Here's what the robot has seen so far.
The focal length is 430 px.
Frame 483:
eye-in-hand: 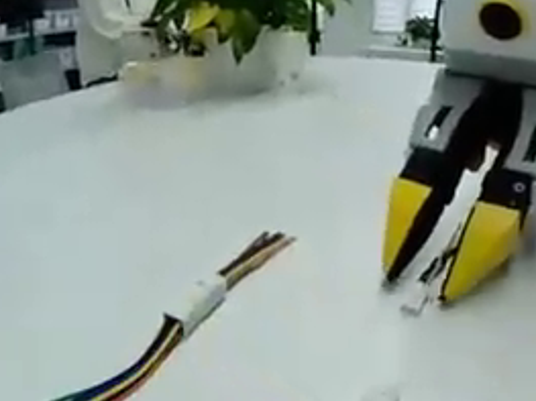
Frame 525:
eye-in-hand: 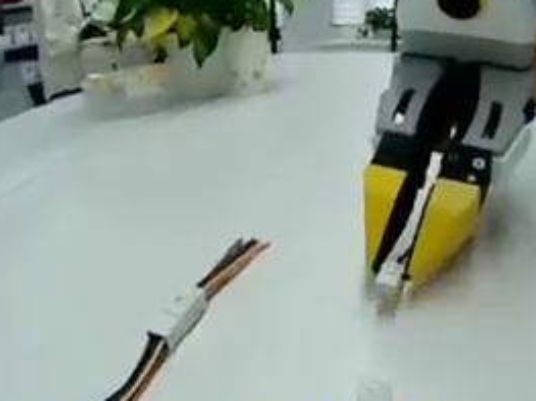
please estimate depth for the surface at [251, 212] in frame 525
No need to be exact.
29 centimeters
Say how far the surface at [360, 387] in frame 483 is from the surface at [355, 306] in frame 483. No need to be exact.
5 centimeters
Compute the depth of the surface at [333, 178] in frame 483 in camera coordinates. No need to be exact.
34 centimeters
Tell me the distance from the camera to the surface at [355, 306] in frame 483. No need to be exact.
18 centimeters
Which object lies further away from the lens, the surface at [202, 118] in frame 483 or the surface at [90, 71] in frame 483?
the surface at [90, 71] in frame 483
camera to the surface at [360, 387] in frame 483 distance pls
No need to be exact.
14 centimeters
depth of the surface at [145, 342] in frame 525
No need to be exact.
17 centimeters
